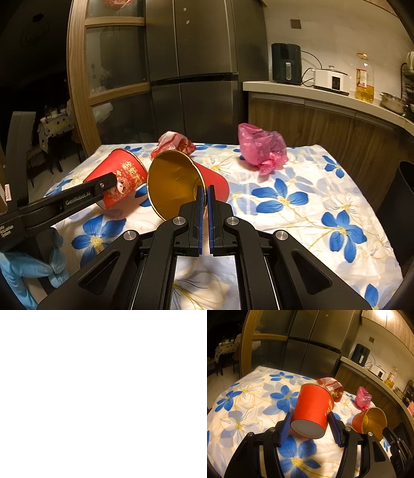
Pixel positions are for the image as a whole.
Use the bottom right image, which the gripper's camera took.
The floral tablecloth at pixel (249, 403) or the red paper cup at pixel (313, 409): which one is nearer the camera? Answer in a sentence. For the floral tablecloth at pixel (249, 403) versus the red paper cup at pixel (313, 409), closer to the camera is the red paper cup.
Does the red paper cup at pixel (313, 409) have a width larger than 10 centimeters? No.
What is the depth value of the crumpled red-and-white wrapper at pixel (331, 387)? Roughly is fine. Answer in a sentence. The estimated depth of the crumpled red-and-white wrapper at pixel (331, 387) from the camera is 25 centimeters.
